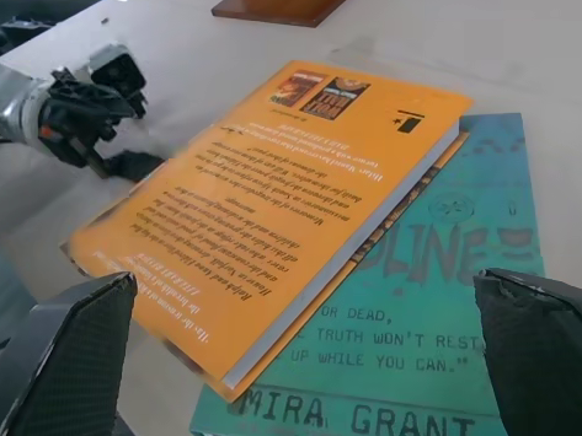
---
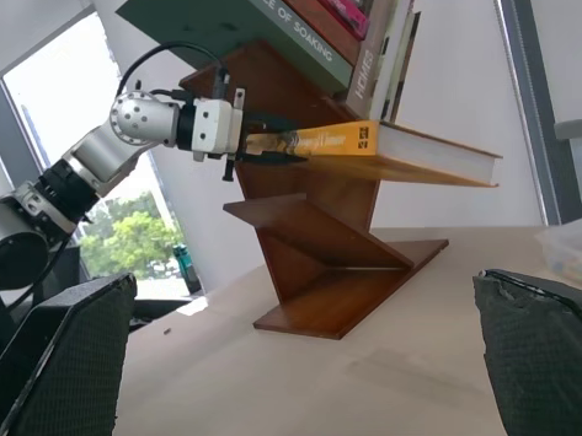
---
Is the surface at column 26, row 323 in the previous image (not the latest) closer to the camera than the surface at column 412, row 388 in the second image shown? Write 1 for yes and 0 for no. 1
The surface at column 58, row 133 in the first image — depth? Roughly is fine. 374 mm.
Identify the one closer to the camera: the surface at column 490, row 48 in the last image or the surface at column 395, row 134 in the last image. The surface at column 395, row 134 in the last image.
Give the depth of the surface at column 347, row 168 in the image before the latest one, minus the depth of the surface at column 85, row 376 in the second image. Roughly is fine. 219 mm.
